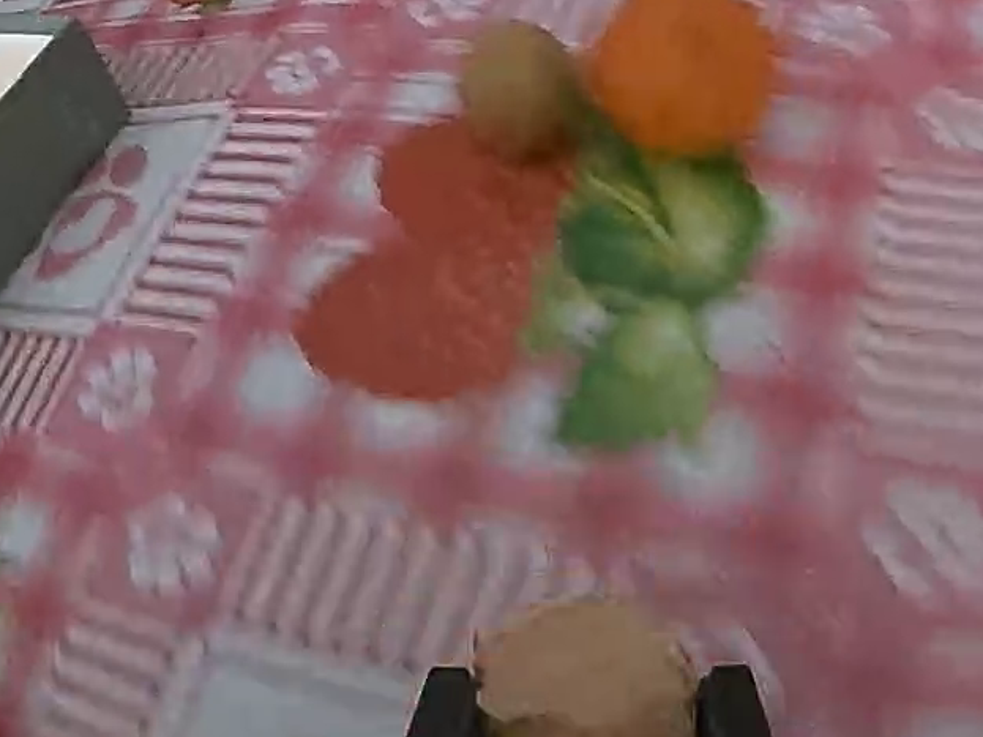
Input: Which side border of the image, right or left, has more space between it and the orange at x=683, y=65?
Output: left
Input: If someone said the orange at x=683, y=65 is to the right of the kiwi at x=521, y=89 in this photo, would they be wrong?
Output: no
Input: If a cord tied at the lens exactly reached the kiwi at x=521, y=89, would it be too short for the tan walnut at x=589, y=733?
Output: no
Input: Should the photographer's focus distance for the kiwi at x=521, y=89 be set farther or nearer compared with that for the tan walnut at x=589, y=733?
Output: farther
